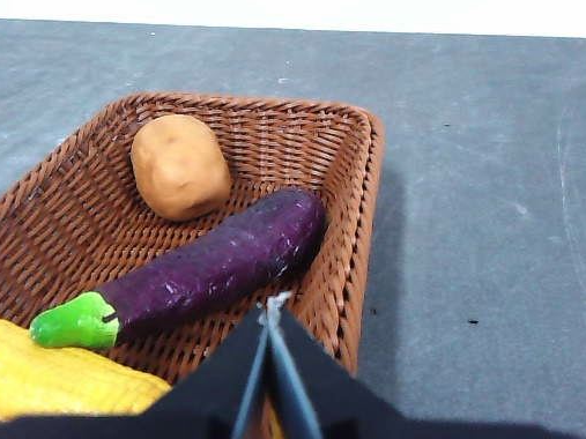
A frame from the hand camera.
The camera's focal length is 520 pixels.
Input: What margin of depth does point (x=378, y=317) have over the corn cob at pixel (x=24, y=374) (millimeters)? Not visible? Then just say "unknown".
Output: 102
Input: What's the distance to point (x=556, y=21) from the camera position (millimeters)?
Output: 665
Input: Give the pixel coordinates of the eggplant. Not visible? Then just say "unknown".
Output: (x=214, y=265)
